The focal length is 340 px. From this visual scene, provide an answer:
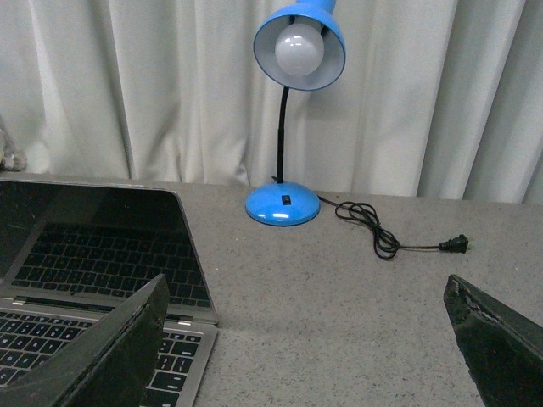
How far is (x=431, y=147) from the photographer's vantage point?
0.64m

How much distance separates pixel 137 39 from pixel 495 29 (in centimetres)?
58.5

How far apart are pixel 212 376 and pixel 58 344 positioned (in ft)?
0.58

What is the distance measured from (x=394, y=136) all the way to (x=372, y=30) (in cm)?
18.4

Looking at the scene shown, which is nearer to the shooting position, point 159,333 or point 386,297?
point 159,333

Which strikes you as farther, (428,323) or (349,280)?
(349,280)

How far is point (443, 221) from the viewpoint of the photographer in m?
0.59

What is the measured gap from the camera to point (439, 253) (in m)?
0.52

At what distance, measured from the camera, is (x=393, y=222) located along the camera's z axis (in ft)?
1.94

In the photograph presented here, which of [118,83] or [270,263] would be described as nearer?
[270,263]

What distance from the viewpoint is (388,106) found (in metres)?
0.60

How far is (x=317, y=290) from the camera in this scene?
17.72 inches

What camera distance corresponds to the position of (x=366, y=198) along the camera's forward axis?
2.187ft

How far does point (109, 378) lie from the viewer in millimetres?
71

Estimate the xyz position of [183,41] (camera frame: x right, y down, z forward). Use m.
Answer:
(-0.158, -0.297, 0.601)

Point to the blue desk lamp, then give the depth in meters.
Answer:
[293,50], 0.397 meters

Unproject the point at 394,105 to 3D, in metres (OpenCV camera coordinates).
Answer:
(0.216, -0.180, 0.593)

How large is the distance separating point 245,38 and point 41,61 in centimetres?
38.8
